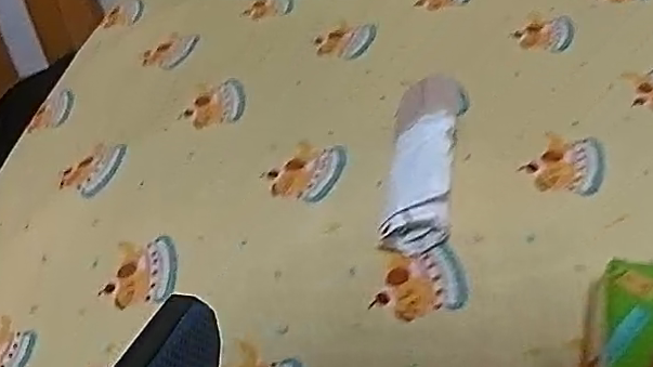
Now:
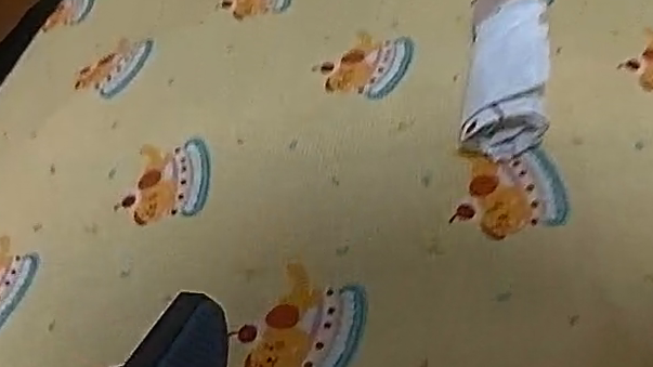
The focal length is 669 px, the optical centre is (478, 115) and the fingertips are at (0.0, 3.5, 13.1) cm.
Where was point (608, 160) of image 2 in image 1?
[503, 254]
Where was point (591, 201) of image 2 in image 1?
[486, 289]
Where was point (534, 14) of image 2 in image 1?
[442, 130]
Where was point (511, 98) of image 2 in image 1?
[418, 205]
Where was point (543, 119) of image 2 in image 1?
[445, 222]
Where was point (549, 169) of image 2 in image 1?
[453, 262]
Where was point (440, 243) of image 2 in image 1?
[361, 324]
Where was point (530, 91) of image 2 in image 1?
[435, 198]
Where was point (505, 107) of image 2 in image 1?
[413, 213]
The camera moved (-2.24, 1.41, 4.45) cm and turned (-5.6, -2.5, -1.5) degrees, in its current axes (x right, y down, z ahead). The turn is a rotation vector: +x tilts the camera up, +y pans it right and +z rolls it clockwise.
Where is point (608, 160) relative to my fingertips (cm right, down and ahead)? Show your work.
Match in image 1: (503, 254)
Lens distortion: small
Without the rotation = (503, 254) rotated by (5.6, 2.5, 1.5) degrees = (529, 188)
Shift in x = 529 - 608 = -79 px
Pixels from centre = 529 - 478 = 51 px
Depth = (focal length · move right - pixels from centre · move ahead) / shift = (669 · (-2.24) - 51 · 4.45) / (-79) = (-1498.56 - 226.95) / (-79) = -1725.51 / (-79) = 21.8 cm
Right of the camera = (x - centre x) · depth / focal length = (608 - 478) · 21.8 / 669 = 4.2 cm
Down from the camera = (y - centre y) · depth / focal length = (160 - 115) · 21.8 / 669 = 1.5 cm
Offset = (right, down, depth) - fingertips = (4.2, 1.5, 21.8) - (0.0, 3.5, 13.1) = (4.2, -2.0, 8.7) cm
Between the fingers? no
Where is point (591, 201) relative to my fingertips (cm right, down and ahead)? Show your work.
Match in image 1: (486, 289)
Lens distortion: small
Without the rotation = (486, 289) rotated by (5.6, 2.5, 1.5) degrees = (511, 221)
Shift in x = 511 - 591 = -80 px
Pixels from centre = 511 - 478 = 33 px
Depth = (focal length · move right - pixels from centre · move ahead) / shift = (669 · (-2.24) - 33 · 4.45) / (-80) = (-1498.56 - 146.85) / (-80) = -1645.41 / (-80) = 20.6 cm
Right of the camera = (x - centre x) · depth / focal length = (591 - 478) · 20.6 / 669 = 3.5 cm
Down from the camera = (y - centre y) · depth / focal length = (201 - 115) · 20.6 / 669 = 2.6 cm
Offset = (right, down, depth) - fingertips = (3.5, 2.6, 20.6) - (0.0, 3.5, 13.1) = (3.5, -0.9, 7.5) cm
Between the fingers? no
